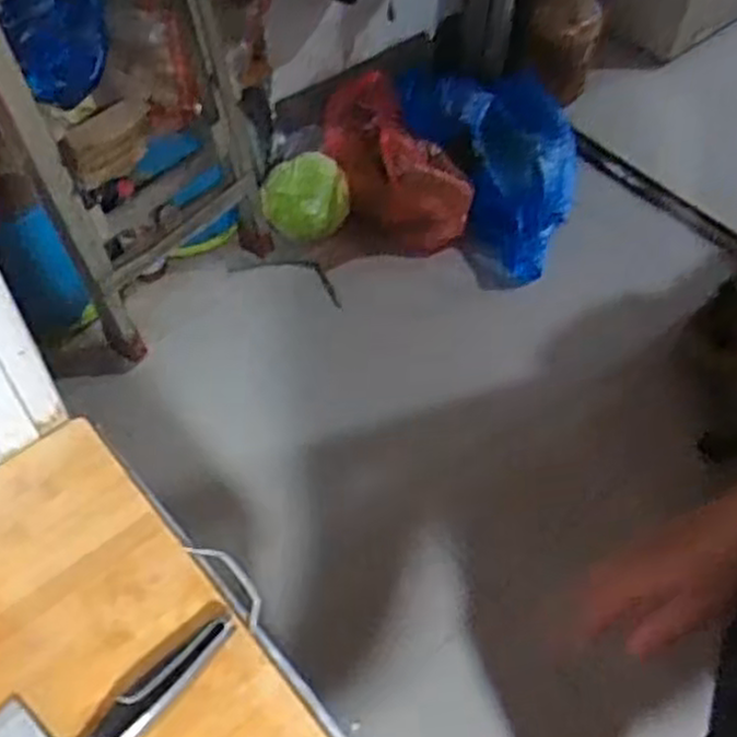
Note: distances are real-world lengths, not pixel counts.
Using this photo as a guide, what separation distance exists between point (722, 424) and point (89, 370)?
1.203 m

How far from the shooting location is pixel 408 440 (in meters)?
1.576

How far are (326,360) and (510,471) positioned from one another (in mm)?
419

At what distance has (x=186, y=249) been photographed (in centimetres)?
165.6

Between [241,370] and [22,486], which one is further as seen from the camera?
[241,370]

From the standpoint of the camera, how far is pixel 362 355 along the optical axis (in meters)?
1.622

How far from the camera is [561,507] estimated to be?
1.479 metres

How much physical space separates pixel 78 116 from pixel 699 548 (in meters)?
1.255

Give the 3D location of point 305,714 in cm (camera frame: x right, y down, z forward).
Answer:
(-4.1, 22.7, 53.5)

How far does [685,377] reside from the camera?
1533mm

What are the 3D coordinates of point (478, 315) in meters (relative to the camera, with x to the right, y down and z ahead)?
(0.225, -0.109, 1.659)

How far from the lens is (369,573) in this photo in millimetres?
1462

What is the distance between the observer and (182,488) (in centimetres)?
146.2

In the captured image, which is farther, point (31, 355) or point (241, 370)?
point (241, 370)

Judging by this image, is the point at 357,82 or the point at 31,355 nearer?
the point at 31,355

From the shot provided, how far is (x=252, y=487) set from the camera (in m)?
1.494

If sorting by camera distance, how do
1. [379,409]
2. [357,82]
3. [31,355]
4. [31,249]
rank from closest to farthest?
[31,355]
[31,249]
[379,409]
[357,82]

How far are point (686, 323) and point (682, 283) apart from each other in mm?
92

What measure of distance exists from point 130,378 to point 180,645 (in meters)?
1.051

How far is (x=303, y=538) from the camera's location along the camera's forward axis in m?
1.470

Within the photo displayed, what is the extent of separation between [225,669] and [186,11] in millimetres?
1139

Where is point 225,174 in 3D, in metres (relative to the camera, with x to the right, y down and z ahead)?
(-0.261, -0.355, 1.473)

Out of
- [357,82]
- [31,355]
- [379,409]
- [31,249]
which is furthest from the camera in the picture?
[357,82]
